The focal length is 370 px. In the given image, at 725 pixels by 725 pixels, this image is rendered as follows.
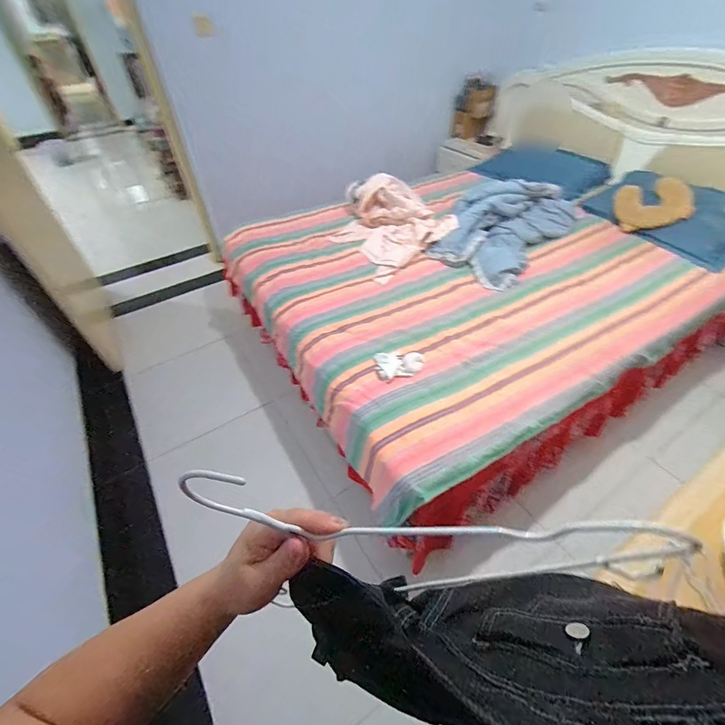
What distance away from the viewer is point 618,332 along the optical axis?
4.465 feet

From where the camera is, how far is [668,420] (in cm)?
175.4

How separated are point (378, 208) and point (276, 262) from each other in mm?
602

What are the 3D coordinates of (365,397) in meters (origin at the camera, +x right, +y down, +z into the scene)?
(0.008, 0.111, 1.171)

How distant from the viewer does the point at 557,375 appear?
1217 millimetres

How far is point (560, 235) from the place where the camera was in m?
1.87

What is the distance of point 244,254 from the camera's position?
5.976ft

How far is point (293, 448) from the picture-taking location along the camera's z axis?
1.67 m

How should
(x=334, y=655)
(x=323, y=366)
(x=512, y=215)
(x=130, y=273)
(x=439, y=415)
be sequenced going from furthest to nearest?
1. (x=130, y=273)
2. (x=512, y=215)
3. (x=323, y=366)
4. (x=439, y=415)
5. (x=334, y=655)

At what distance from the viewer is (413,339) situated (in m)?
1.36

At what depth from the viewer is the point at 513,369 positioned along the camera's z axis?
48.65 inches

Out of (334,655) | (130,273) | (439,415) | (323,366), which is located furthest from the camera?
(130,273)

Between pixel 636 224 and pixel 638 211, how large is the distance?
0.09 m

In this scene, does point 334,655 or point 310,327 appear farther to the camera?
point 310,327

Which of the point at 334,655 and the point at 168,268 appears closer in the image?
the point at 334,655

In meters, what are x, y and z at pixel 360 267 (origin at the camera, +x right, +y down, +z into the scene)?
(-0.010, -0.446, 1.718)

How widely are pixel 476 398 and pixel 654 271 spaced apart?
1.19 meters

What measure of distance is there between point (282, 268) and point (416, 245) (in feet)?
2.09

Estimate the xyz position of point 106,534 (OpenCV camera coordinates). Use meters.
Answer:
(-0.945, 0.635, 1.352)

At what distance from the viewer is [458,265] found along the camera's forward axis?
1.67 m

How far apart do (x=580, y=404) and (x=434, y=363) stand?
1.623ft

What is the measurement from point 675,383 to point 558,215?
3.432 ft

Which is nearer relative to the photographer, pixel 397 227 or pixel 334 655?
pixel 334 655
